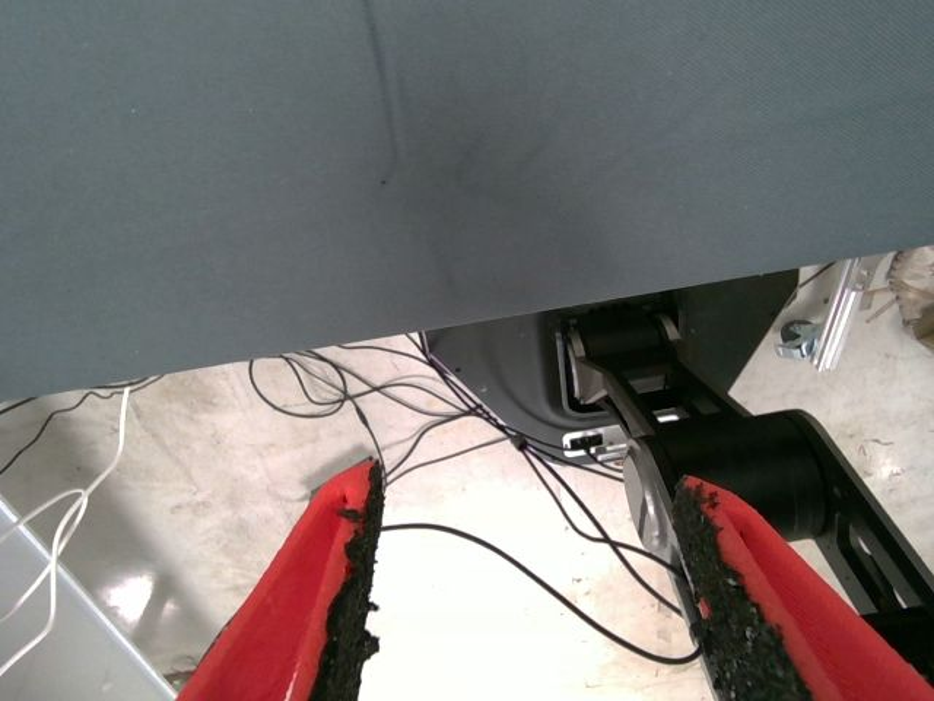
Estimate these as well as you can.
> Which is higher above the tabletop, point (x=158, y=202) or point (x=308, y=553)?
Point (x=308, y=553).
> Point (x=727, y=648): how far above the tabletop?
Approximately 17.9 cm.
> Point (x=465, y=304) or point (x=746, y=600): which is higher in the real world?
Point (x=746, y=600).
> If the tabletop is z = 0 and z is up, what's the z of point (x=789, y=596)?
Approximately 17.9 cm.
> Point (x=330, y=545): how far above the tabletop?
Approximately 16.8 cm.
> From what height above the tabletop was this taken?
Approximately 21.9 cm.
